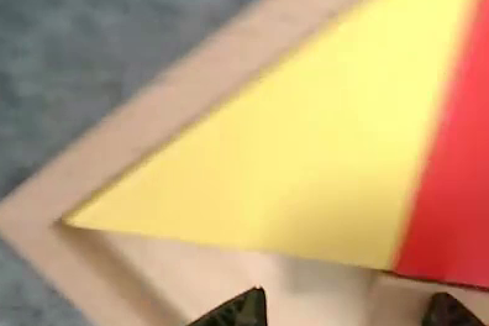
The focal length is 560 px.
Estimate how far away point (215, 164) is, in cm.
11.1
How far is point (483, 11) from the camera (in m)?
0.10
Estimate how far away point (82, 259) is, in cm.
12.0
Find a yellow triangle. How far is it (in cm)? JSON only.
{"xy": [303, 167], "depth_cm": 11.1}
